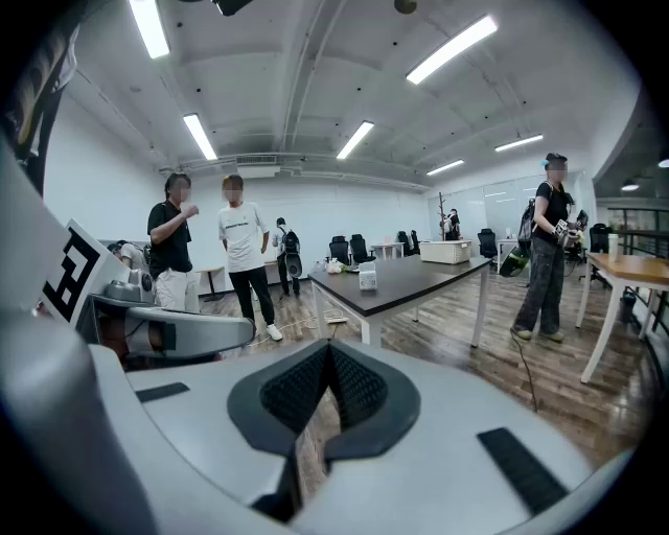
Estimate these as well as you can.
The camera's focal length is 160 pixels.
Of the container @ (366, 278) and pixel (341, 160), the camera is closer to the container @ (366, 278).
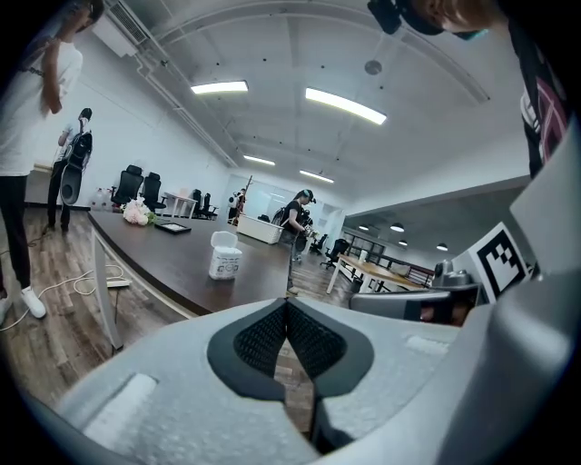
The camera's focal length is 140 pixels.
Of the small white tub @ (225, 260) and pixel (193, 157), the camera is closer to the small white tub @ (225, 260).
